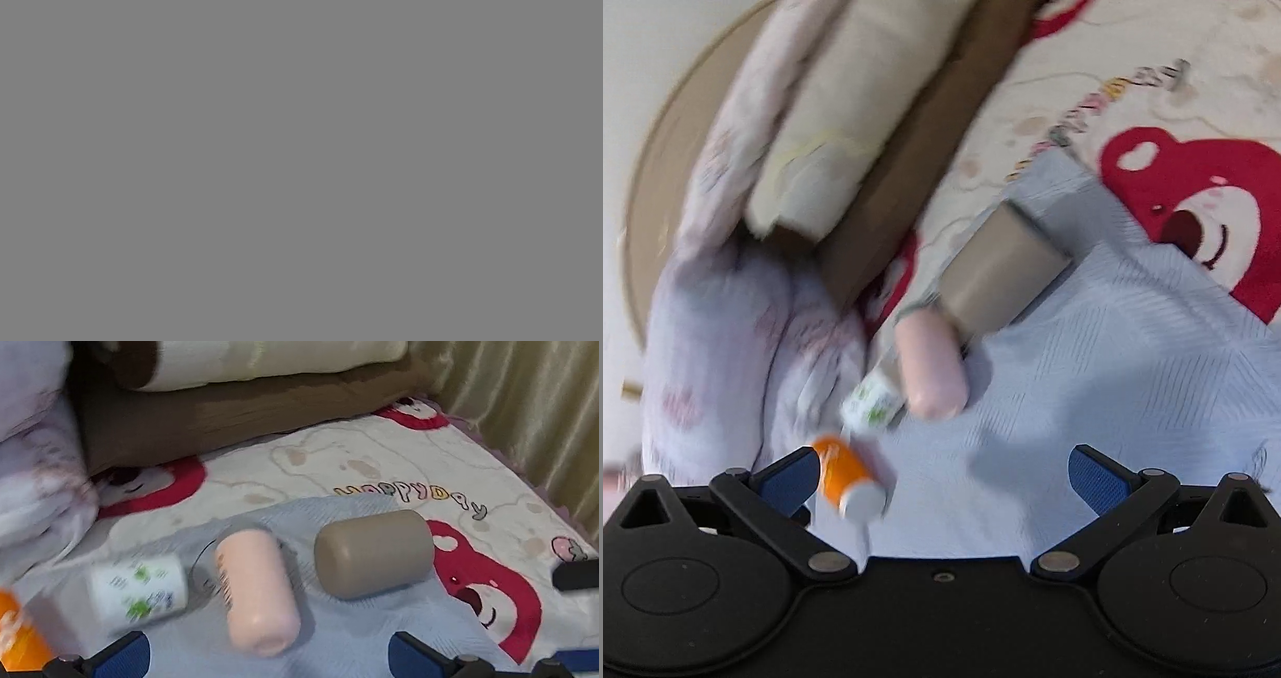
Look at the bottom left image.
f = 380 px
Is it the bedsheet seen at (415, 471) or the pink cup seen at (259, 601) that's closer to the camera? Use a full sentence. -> In the depth comparison of the bedsheet seen at (415, 471) and the pink cup seen at (259, 601), the closer one is the pink cup.
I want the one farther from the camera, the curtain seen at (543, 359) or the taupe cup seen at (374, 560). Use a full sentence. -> Of the pair the curtain seen at (543, 359) and the taupe cup seen at (374, 560), the one farther out is the curtain.
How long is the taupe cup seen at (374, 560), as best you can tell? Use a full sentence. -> Taking its longest dimension, the taupe cup seen at (374, 560) measures about 11.9 centimetres.
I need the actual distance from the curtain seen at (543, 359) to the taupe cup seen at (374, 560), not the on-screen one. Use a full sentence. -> The distance from the curtain seen at (543, 359) to the taupe cup seen at (374, 560) is 83.0 centimetres.
